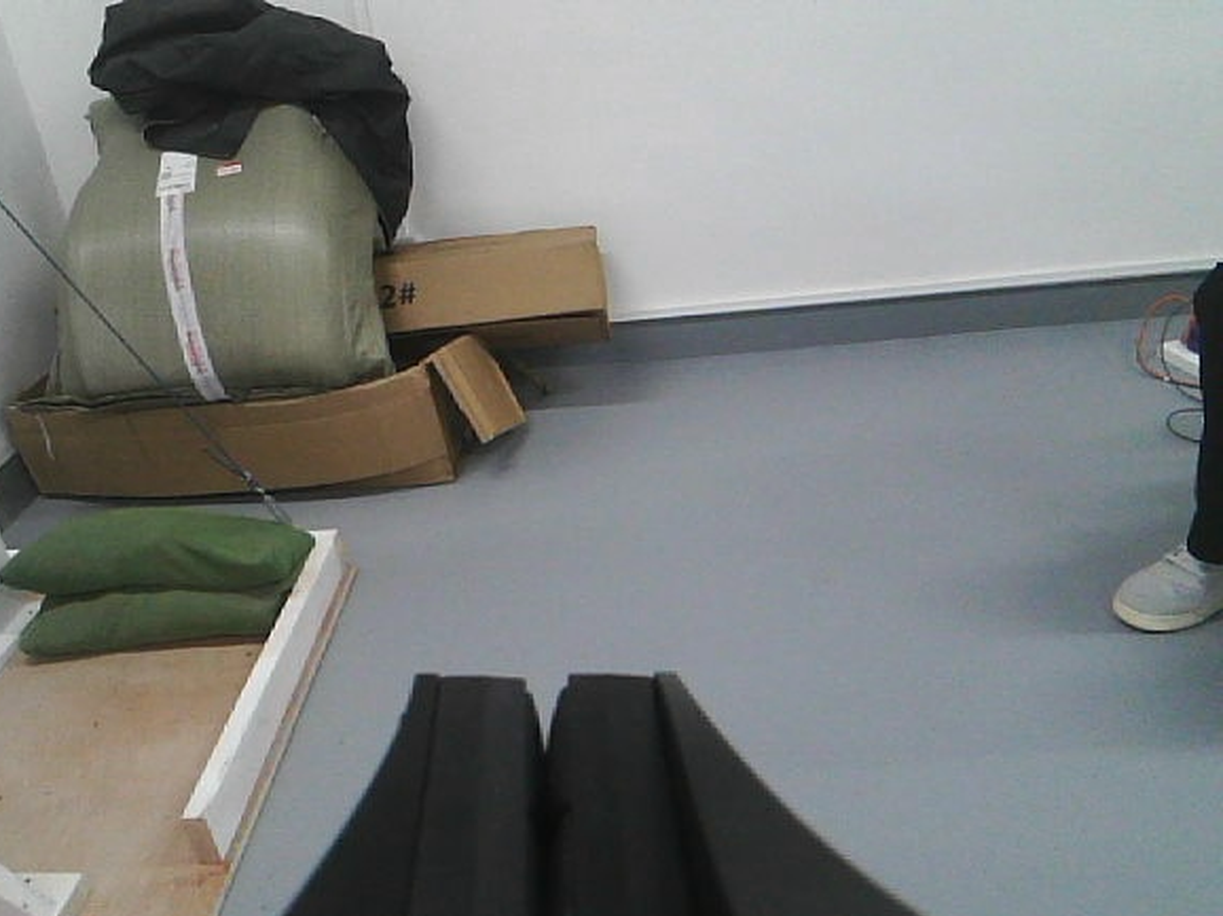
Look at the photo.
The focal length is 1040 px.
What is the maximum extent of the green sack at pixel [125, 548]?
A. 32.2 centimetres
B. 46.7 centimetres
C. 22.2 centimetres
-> B
